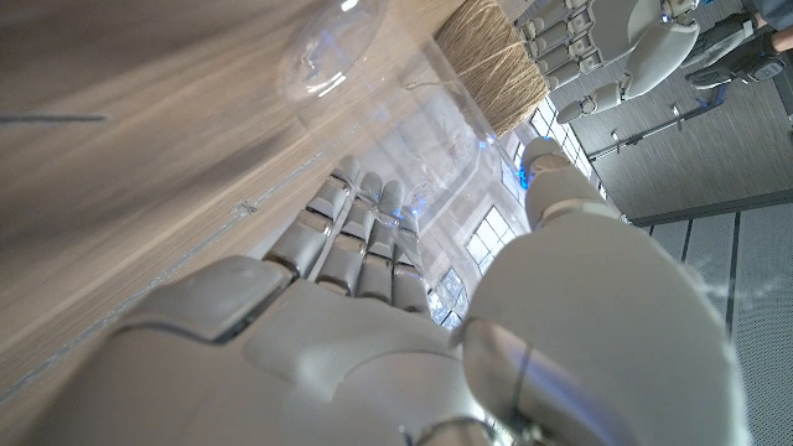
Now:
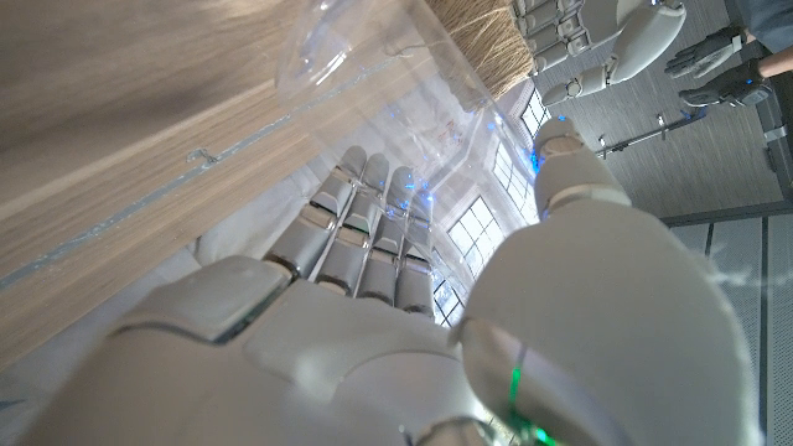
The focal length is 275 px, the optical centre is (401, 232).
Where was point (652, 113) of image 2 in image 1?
[665, 103]
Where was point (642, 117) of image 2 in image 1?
[655, 107]
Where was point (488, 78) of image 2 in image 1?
[505, 109]
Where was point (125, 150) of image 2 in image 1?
[186, 218]
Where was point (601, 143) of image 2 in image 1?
[614, 137]
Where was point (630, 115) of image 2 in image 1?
[642, 107]
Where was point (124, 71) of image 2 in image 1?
[196, 164]
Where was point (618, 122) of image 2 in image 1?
[630, 114]
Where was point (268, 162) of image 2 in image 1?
[293, 196]
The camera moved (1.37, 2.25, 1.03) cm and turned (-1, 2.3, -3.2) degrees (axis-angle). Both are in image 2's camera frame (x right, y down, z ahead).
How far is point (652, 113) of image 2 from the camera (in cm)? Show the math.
Match in image 1: (665, 103)
Lens distortion: small, but non-square pixels can throw off triangulation
Estimated depth ≈ 151.4 cm
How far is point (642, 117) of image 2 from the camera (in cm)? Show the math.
Match in image 1: (655, 107)
Lens distortion: small, but non-square pixels can throw off triangulation
Estimated depth ≈ 155.0 cm
